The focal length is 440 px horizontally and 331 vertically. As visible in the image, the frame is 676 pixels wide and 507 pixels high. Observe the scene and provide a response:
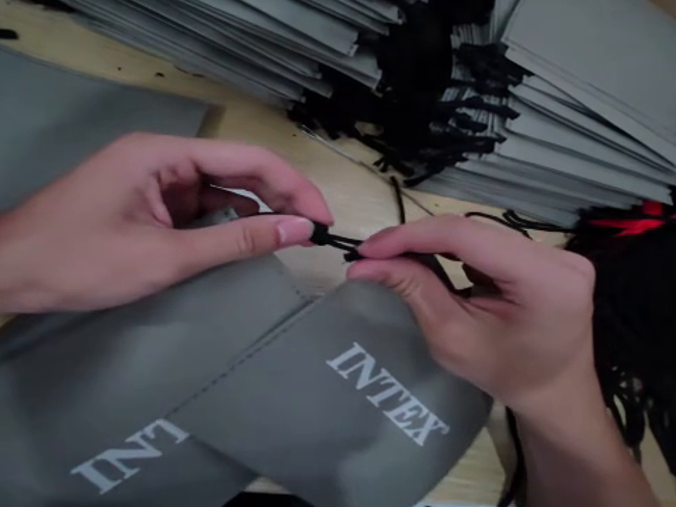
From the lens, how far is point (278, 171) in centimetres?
18.0

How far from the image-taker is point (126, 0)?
0.234 metres

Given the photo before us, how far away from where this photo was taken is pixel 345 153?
13.08 inches

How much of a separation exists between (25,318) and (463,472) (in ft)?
0.921

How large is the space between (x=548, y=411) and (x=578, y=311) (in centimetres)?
7.0

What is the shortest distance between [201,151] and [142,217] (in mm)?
40

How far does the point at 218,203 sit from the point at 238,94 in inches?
6.58

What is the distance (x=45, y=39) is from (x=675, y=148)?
462 millimetres

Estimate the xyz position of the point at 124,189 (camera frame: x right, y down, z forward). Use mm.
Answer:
(-74, -30, 150)

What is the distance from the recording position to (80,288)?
5.69 inches

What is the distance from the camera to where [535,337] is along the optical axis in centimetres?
17.3

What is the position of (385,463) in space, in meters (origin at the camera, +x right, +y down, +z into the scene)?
(0.026, 0.152, 0.255)

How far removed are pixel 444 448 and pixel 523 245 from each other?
18.3cm

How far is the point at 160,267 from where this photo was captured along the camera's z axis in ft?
0.490

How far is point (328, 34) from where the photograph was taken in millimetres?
225

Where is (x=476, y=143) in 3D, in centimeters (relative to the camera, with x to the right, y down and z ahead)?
(9.6, -10.3, 30.2)

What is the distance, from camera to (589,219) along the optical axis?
15.41 inches

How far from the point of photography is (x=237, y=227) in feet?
0.561
